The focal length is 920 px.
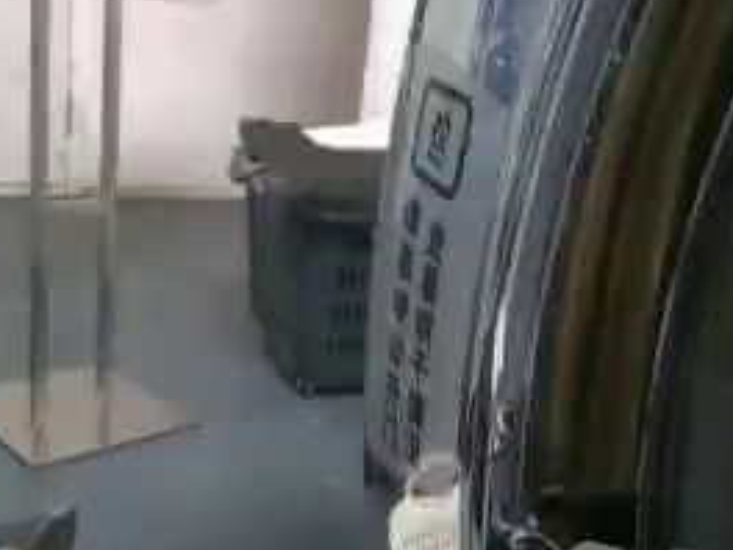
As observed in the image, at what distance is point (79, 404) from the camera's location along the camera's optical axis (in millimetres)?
1416

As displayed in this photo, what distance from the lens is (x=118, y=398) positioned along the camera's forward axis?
4.738 ft

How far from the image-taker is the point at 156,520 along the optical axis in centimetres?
111.6

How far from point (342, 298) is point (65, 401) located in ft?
1.542

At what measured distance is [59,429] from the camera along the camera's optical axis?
1327mm

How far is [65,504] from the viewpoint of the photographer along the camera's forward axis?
44.41 inches

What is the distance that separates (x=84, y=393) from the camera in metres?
1.453

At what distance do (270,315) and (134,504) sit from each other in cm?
51.2

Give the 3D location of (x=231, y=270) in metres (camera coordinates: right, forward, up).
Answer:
(-0.339, 2.262, 0.010)

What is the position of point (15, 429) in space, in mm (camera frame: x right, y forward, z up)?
(-526, 1313, -230)

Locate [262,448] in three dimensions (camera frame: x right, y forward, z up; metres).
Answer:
(-0.156, 1.336, -0.254)

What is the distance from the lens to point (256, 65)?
3010 millimetres

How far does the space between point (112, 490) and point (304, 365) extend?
0.399m

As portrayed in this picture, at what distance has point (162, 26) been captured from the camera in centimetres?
285.2

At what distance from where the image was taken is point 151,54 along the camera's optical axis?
286.0 centimetres
